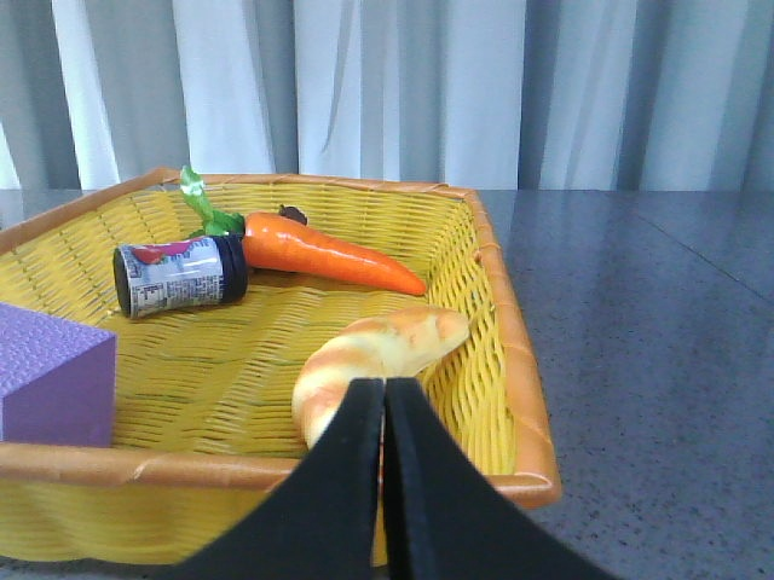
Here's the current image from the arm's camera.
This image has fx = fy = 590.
Q: Which way would a fan aimed from the purple block located at (57,361) at the orange toy carrot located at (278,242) push the air, right or left as seen by the camera?
A: right
Q: Sweeping your eyes across from the right edge, would the purple block located at (57,361) be seen after or before the midpoint?
A: after
Q: Which way, left or right, should the yellow basket located at (206,440) be pushed, as seen from the camera, to bring it to the middle of the picture?
A: right
Q: Would the purple block located at (57,361) need a longer hook than the orange toy carrot to pull it in to the camera?
A: no
